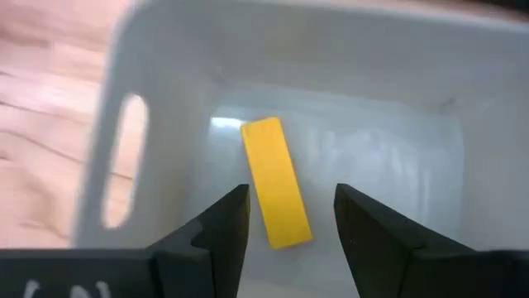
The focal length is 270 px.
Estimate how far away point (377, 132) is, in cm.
17.4
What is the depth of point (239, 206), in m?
0.08
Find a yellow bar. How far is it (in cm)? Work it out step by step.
Location: (263, 137)
Endpoints: (259, 120), (291, 244)
Apparent size = √((291 − 259)² + (244 − 120)²) = 128 px
Actual size ≈ 7.0 cm
Depth = focal length × actual size ÷ apparent size = 270 × 7.0 ÷ 128 = 14.8 cm
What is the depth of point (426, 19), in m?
0.11
